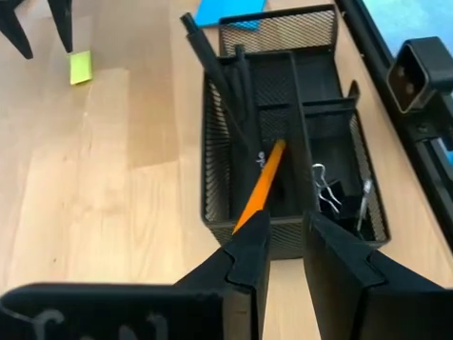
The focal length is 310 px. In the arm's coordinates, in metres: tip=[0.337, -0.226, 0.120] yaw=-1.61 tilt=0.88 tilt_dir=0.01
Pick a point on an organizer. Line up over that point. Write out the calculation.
Organizer: at (326, 124)
Going straight down, the gripper lands at: (275, 287)
Offset right in the image ≈ 0.048 m
Offset up in the image ≈ 0.127 m
Image right, in the arm's axes = (cos(yaw), sin(yaw)) = (cos(-1.61), sin(-1.61)) = (-0.039, -0.999)
Image up, in the arm's axes = (-sin(yaw), cos(yaw)) = (0.999, -0.039)
Move = offset right × image right + offset up × image up = 0.048 × (-0.039, -0.999) + 0.127 × (0.999, -0.039) = (0.125, -0.053) m
Target = tip + move = (0.337, -0.226) + (0.125, -0.053) = (0.462, -0.279) m
Distance to move = √(0.125² + (-0.053)²) = 0.136 m
Already lined up (within 0.02 m)? 0.136 ≥ 0.02, so no
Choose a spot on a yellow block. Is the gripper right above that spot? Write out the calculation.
Yellow block: at (81, 74)
Going straight down, the gripper lands at: (275, 287)
Offset right in the image ≈ -0.199 m
Offset up in the image ≈ 0.215 m
Image right, in the arm's axes = (cos(yaw), sin(yaw)) = (cos(-1.61), sin(-1.61)) = (-0.039, -0.999)
Image up, in the arm's axes = (-sin(yaw), cos(yaw)) = (0.999, -0.039)
Move = offset right × image right + offset up × image up = -0.199 × (-0.039, -0.999) + 0.215 × (0.999, -0.039) = (0.223, 0.190) m
Target = tip + move = (0.337, -0.226) + (0.223, 0.190) = (0.560, -0.036) m
Distance to move = √(0.223² + 0.190²) = 0.293 m
Lined up (within 0.02 m)? 0.293 ≥ 0.02, so no
